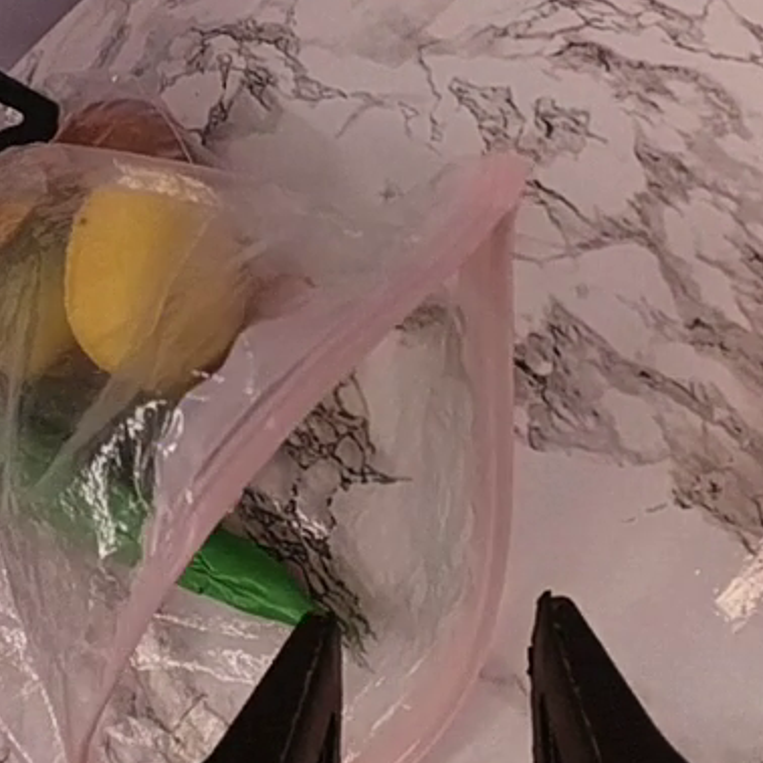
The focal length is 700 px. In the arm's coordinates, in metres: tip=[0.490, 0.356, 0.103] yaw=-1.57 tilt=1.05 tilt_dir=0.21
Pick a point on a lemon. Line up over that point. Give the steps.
Lemon: pixel (156, 277)
Going straight down, the gripper lands at: (543, 652)
Error right in the picture: about -0.115 m
Error up in the picture: about 0.121 m
Picture right, in the arm's axes = (cos(yaw), sin(yaw)) = (cos(-1.57), sin(-1.57)) = (0.001, -1.000)
Picture up, in the arm's axes = (-sin(yaw), cos(yaw)) = (1.000, 0.001)
Move = error right * picture right + error up * picture up = -0.115 * (0.001, -1.000) + 0.121 * (1.000, 0.001) = (0.121, 0.115) m
New position = tip + move = (0.490, 0.356) + (0.121, 0.115) = (0.611, 0.471) m
Distance to move = sqrt(0.121^2 + 0.115^2) = 0.167 m
Lined up to begin with (within 0.02 m)? 0.167 >= 0.02, so no
